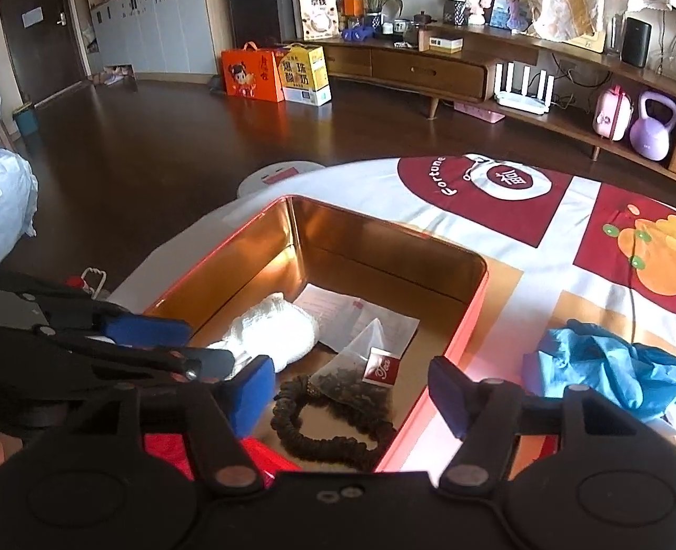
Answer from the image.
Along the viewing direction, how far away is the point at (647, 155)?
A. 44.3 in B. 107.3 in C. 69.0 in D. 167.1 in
A
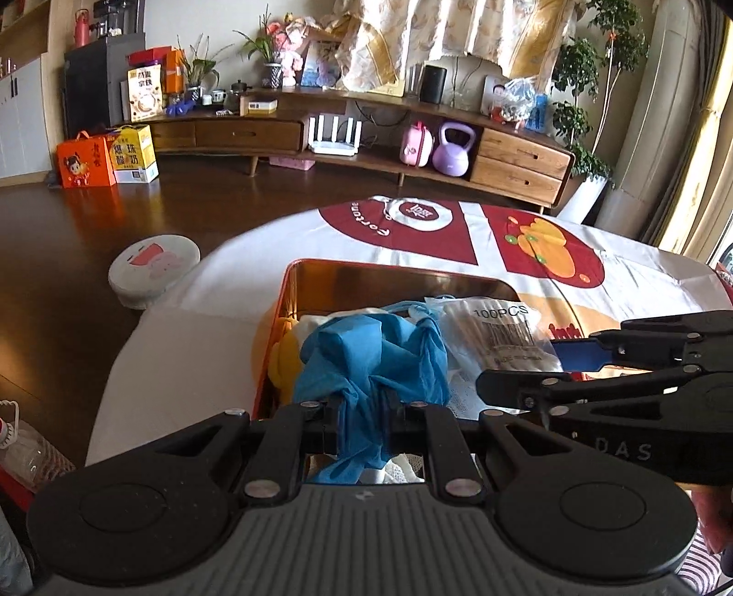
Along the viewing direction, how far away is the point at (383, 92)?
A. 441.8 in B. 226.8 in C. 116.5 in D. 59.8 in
D
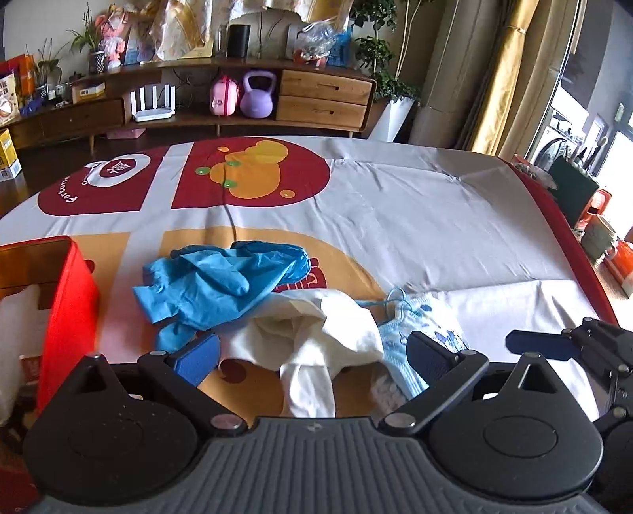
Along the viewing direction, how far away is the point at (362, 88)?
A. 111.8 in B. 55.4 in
B
